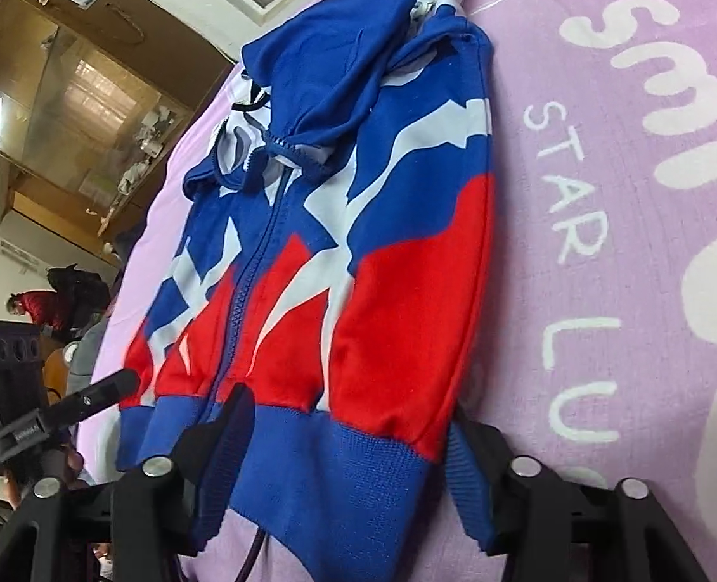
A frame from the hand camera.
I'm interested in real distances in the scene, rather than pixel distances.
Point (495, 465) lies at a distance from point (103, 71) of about 1.74 meters.
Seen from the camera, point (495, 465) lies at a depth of 0.08 meters.
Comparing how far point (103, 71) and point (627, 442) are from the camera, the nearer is point (627, 442).
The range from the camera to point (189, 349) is 0.22 meters.
